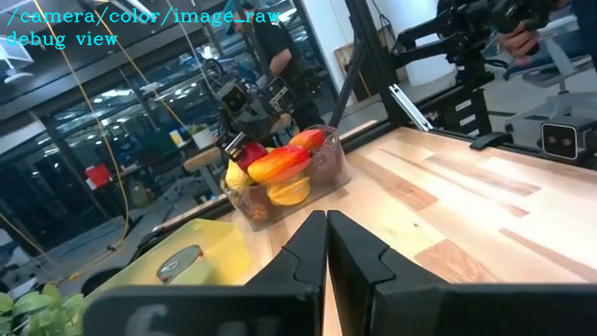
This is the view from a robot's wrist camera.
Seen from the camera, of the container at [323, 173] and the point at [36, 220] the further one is the point at [36, 220].
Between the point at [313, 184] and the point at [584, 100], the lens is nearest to the point at [313, 184].
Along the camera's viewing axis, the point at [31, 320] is 28.0 centimetres out.
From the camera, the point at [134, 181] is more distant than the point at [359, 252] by 468.0 centimetres.
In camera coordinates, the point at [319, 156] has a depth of 59.4 centimetres.
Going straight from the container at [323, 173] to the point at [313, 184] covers 2.9 centimetres.
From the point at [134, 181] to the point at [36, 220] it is 156.8 centimetres.
